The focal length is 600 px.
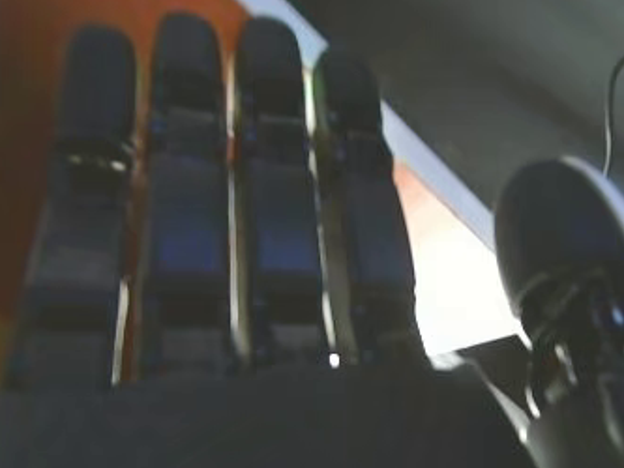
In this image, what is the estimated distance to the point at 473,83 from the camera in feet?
2.646

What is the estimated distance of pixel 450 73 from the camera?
81.3 centimetres

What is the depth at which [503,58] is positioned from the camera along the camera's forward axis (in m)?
0.774

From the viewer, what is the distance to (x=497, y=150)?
0.834m

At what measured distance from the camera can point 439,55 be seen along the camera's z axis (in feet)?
2.646
